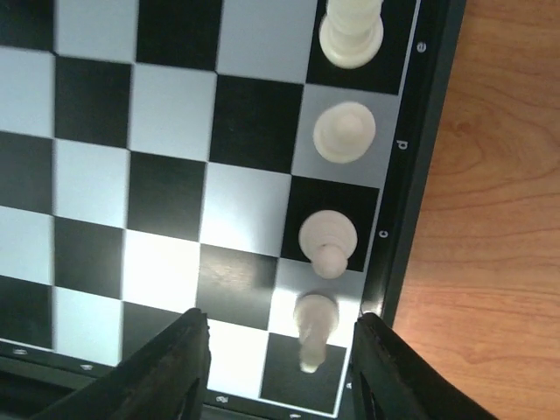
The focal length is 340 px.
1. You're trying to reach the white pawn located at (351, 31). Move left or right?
For the white pawn located at (351, 31), it's right.
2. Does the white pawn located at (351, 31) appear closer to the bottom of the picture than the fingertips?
No.
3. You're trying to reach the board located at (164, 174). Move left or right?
For the board located at (164, 174), it's left.
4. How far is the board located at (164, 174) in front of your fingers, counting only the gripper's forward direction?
Around 5.1cm forward.
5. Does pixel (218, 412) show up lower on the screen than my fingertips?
Yes.
